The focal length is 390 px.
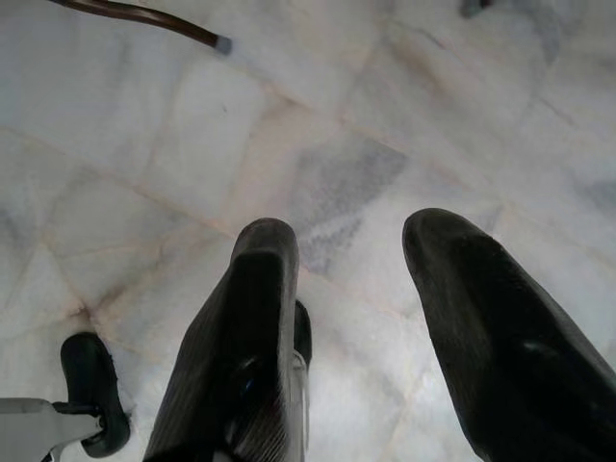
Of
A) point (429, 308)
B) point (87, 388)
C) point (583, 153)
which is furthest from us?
point (583, 153)

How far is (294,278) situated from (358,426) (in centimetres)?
62.7

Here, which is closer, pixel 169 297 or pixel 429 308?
pixel 429 308

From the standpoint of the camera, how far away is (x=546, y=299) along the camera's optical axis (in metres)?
0.065

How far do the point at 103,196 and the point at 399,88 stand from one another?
20.68 inches

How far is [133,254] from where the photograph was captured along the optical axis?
63.5 centimetres

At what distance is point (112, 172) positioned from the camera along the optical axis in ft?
2.105

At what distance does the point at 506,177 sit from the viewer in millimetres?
651

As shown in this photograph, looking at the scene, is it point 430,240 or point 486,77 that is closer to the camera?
point 430,240

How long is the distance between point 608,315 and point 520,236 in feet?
0.643

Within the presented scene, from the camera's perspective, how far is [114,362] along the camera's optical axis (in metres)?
0.627

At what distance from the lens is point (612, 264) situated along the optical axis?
2.124ft

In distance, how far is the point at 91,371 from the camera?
59.9cm

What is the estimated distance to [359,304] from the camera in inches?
24.90

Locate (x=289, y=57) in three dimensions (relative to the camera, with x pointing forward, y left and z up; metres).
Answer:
(0.655, 0.031, 0.285)

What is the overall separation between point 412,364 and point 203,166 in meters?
0.469

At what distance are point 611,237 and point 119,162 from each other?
83.0cm

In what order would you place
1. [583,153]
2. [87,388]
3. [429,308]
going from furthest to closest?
[583,153]
[87,388]
[429,308]

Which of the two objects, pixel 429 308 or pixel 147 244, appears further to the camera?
pixel 147 244

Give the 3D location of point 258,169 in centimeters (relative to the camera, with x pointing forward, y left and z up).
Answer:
(64.4, 8.1, 9.3)

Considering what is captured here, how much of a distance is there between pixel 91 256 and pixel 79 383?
195mm

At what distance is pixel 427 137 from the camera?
65.1 cm

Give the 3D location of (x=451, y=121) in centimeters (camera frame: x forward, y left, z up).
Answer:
(65.4, -24.3, 17.6)
